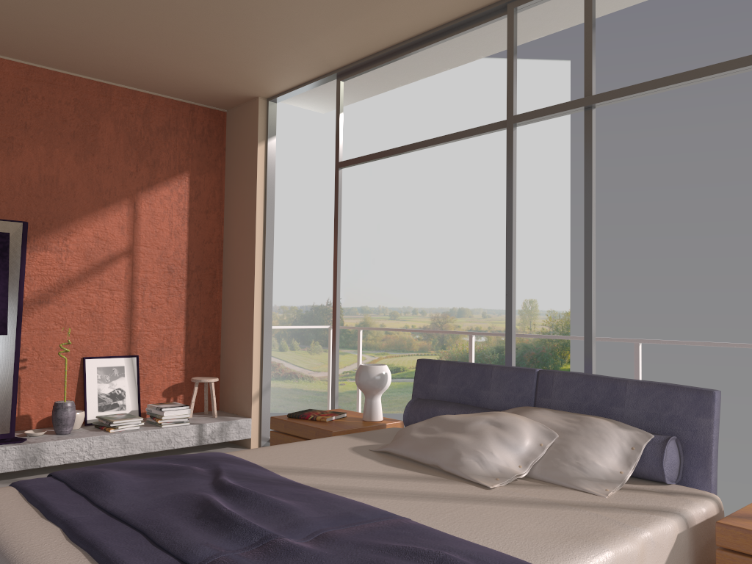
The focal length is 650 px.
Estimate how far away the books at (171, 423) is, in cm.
545.8
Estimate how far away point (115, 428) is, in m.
5.188
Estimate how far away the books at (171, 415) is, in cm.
546.1
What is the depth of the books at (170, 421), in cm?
546.3
